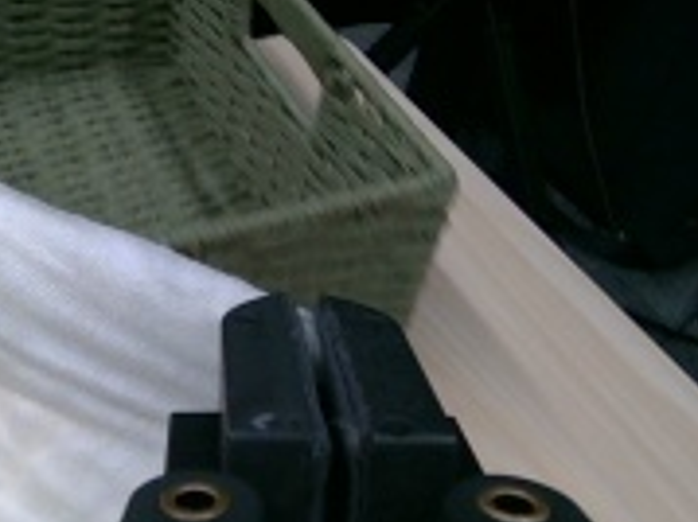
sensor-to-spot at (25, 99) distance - 46 cm
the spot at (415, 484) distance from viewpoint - 7 cm
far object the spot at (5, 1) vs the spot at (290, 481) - the spot at (5, 1)
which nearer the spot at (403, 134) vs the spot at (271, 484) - the spot at (271, 484)
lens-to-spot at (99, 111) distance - 46 cm
